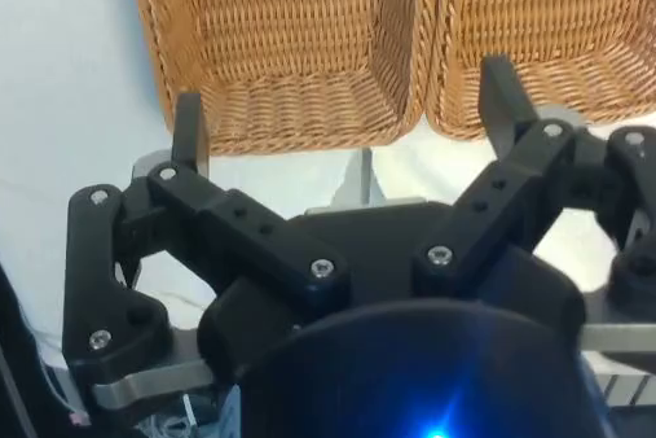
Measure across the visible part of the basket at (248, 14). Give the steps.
Physical size: about 19.7 cm
Endpoints: (141, 14), (435, 14)
Size in pixels = 435 - 141 = 294 px
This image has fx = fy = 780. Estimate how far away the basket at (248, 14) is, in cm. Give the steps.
Depth = focal length * physical size / size in pixels = 780 * 19.7 / 294 = 52.3 cm
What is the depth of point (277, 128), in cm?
61.2
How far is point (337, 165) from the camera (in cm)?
71.7
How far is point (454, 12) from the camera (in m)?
0.525
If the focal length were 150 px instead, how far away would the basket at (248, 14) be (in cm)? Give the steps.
Depth = focal length * physical size / size in pixels = 150 * 19.7 / 294 = 10.1 cm
